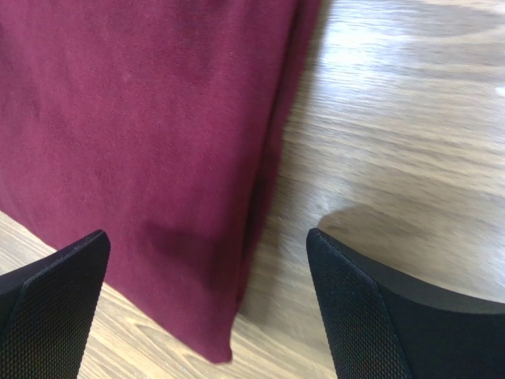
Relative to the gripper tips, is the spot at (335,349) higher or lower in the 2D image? lower
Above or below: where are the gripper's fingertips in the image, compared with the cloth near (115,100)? below
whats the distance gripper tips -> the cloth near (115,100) 89 millimetres
